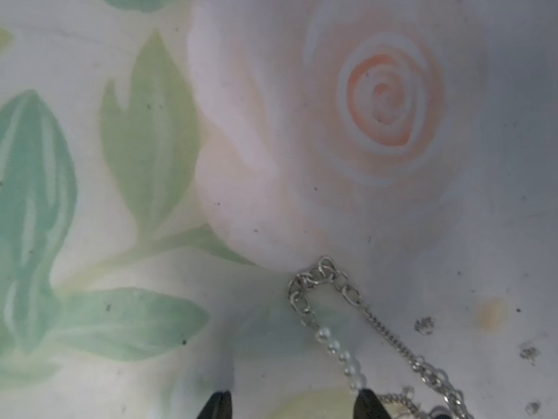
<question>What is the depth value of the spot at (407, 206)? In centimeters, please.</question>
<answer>10.1 cm</answer>
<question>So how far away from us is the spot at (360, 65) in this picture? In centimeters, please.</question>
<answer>9.2 cm</answer>
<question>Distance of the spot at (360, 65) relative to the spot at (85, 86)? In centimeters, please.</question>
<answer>7.4 cm</answer>
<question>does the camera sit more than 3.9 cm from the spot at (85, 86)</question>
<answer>Yep</answer>
